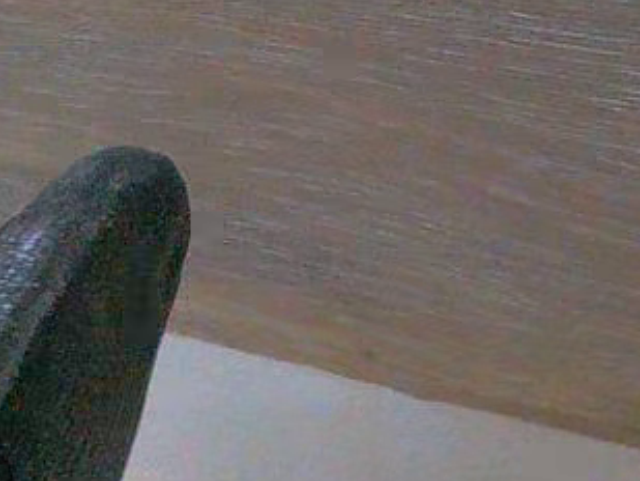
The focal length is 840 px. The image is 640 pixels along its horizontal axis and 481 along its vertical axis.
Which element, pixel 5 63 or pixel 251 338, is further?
pixel 251 338

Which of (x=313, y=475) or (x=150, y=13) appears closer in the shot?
(x=150, y=13)

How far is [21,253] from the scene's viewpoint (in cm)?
7.3

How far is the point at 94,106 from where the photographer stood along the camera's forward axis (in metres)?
0.19

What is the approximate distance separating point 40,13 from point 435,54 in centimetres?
8.5

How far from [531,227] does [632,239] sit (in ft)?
0.07

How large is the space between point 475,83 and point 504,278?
54 mm

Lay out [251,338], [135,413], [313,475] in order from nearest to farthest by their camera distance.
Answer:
[135,413] < [251,338] < [313,475]

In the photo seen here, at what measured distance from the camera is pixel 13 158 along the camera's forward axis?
21.5 centimetres

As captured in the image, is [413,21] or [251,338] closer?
[413,21]

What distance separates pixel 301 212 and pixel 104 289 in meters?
0.12

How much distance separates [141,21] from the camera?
0.549 feet

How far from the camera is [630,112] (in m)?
0.14

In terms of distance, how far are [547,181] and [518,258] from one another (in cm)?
2.4

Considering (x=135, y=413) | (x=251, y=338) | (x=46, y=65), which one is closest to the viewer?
(x=135, y=413)

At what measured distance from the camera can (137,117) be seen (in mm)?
188

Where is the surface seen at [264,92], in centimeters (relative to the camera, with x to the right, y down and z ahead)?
(-1.1, -3.1, 17.1)

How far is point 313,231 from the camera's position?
0.20 meters

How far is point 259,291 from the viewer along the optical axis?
224 mm

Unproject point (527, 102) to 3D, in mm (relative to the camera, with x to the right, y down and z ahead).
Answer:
(39, -26, 151)

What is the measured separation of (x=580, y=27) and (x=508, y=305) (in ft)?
0.26

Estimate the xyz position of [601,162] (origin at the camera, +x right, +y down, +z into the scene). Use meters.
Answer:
(0.055, -0.015, 0.156)

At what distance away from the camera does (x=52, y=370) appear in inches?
2.70
